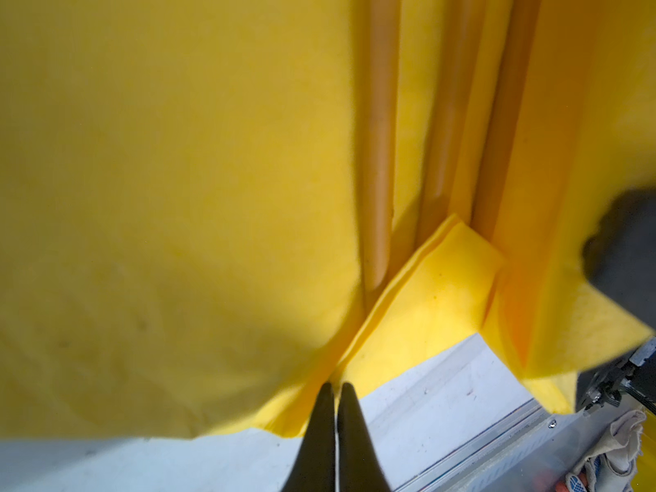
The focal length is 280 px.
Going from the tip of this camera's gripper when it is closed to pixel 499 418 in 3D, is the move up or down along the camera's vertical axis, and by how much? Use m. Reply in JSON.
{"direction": "down", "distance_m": 0.078}

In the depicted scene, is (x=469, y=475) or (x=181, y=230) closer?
(x=181, y=230)

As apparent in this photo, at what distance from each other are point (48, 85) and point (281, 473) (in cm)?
14.5

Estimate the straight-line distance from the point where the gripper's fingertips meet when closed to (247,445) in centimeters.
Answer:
4.2

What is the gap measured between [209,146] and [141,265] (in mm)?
30

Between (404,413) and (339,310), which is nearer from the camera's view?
(339,310)

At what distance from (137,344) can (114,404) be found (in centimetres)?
1.7

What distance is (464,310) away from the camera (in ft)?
0.345

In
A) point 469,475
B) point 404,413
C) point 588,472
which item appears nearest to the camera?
point 404,413

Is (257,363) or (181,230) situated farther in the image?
(257,363)

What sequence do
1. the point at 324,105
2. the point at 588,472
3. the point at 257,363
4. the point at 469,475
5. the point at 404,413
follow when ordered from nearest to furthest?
the point at 324,105 → the point at 257,363 → the point at 404,413 → the point at 469,475 → the point at 588,472

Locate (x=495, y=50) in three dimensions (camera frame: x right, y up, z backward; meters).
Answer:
(0.046, 0.050, -0.072)

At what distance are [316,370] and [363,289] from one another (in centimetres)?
3.3

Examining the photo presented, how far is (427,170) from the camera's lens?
3.20 inches

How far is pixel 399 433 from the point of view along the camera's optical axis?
0.154m

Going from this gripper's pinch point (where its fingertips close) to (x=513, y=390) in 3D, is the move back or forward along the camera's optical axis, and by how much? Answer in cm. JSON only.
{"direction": "forward", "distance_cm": 10.6}

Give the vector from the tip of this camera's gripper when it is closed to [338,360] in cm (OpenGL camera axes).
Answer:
(0.1, 1.1, -0.6)

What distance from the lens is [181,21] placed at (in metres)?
0.049

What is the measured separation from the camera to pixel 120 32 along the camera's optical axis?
0.047 m

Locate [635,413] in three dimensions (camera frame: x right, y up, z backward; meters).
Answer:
(0.498, -0.253, -0.426)

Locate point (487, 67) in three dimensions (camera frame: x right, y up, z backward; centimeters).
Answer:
(4.4, 4.6, -7.4)

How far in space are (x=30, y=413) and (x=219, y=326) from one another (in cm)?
4.3

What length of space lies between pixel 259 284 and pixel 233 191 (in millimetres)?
26

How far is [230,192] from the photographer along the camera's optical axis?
64 mm

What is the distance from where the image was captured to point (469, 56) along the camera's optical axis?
0.223 feet

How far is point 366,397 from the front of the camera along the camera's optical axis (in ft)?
0.414

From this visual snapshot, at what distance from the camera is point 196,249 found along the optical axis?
0.067m
